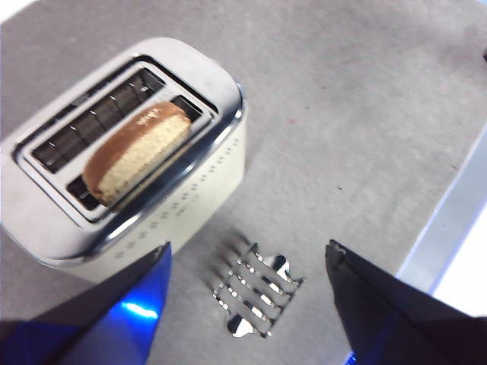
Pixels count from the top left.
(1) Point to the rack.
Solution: (x=258, y=289)
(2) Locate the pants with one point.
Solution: I'd need a view that shows the pants, and this one doesn't.
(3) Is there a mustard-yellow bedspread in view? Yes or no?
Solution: No.
